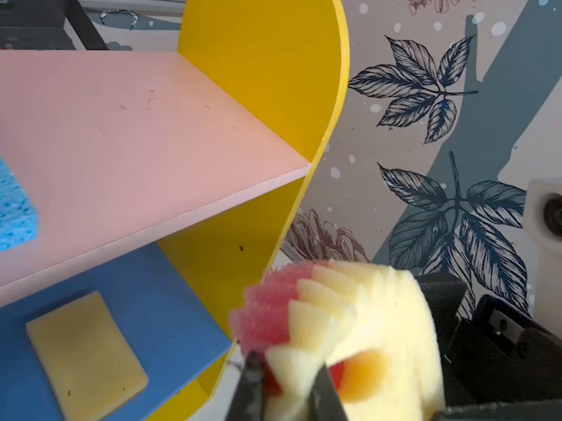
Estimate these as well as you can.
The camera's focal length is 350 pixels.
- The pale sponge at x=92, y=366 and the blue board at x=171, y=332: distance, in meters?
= 0.091
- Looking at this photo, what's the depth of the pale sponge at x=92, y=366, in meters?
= 0.343
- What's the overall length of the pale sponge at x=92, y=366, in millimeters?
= 116
